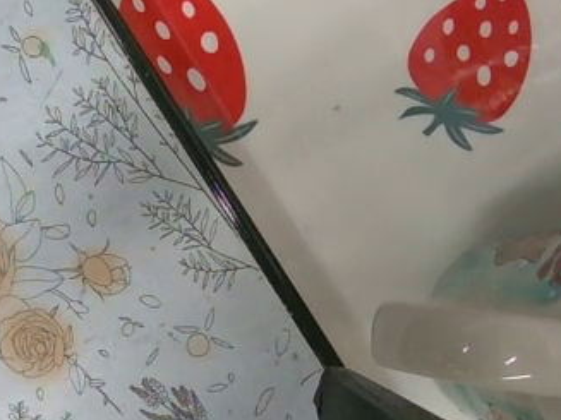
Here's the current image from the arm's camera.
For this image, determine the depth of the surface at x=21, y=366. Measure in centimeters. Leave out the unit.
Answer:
27.3
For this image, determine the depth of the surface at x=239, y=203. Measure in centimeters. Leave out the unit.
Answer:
28.1
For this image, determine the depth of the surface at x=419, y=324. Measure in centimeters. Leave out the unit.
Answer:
19.4
